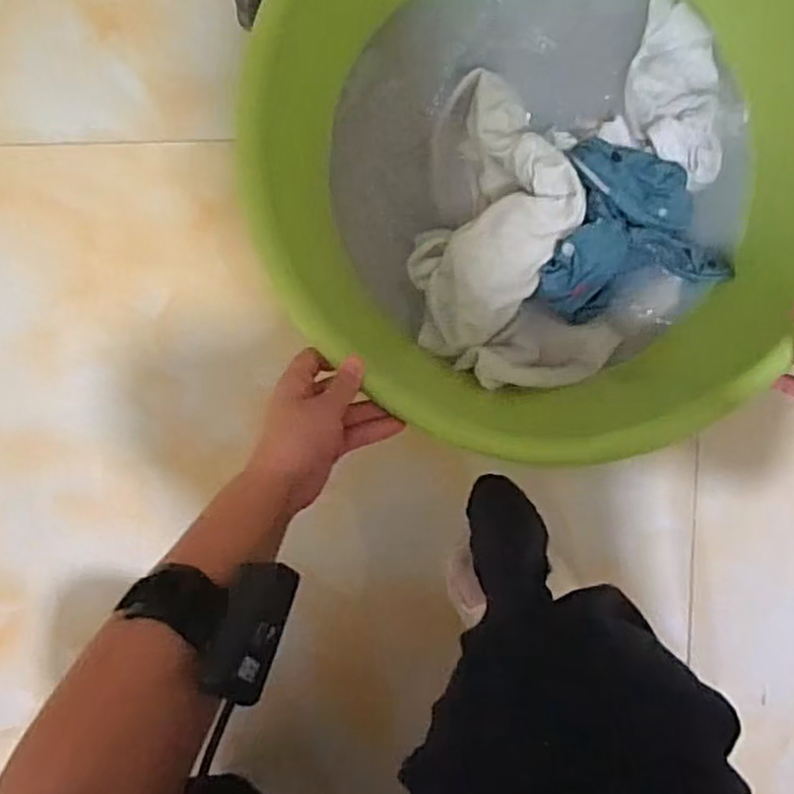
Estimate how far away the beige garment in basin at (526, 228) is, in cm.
61.8
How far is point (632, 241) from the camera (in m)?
0.57
